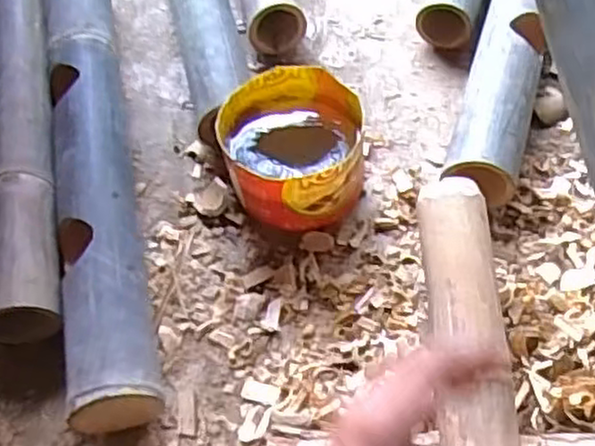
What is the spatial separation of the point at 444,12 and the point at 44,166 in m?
0.480

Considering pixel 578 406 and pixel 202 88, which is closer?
pixel 578 406

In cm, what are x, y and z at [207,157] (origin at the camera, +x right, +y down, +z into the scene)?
(-9.8, -7.1, 78.8)

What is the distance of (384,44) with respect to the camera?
2.913ft

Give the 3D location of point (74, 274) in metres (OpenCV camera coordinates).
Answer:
(-0.198, 0.045, 0.651)

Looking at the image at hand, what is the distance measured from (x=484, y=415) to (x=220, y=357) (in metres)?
0.259

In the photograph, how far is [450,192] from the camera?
624mm

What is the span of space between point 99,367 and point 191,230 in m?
0.194

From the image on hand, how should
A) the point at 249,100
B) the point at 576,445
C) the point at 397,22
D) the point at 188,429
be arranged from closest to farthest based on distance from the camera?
the point at 576,445
the point at 188,429
the point at 249,100
the point at 397,22

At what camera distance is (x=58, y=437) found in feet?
2.121

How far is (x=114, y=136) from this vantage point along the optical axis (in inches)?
28.74

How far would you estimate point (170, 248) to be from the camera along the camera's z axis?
2.427 ft

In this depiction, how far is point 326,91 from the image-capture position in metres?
0.749

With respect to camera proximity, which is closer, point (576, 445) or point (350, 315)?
point (576, 445)

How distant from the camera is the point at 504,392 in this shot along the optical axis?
541 mm

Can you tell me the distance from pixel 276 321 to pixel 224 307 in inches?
2.10

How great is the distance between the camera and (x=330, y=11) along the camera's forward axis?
3.000 ft

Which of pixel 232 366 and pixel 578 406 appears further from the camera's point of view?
pixel 232 366

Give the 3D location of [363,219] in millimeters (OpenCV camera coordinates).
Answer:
(70, -3, 757)

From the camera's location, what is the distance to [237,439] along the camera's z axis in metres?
0.638

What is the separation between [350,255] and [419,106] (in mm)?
217

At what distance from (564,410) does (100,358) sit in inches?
15.53

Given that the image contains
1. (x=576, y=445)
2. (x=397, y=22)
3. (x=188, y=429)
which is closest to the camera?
(x=576, y=445)
